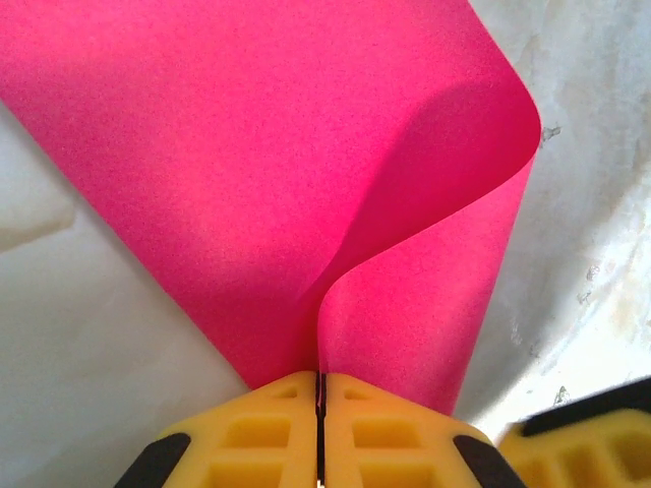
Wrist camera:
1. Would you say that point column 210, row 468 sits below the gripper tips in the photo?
yes
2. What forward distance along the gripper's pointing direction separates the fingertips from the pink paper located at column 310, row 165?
around 0.6in
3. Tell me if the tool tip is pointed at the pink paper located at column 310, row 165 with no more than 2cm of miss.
no
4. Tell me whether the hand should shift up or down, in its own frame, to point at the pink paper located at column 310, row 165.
up
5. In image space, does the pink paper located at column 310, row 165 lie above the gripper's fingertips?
yes
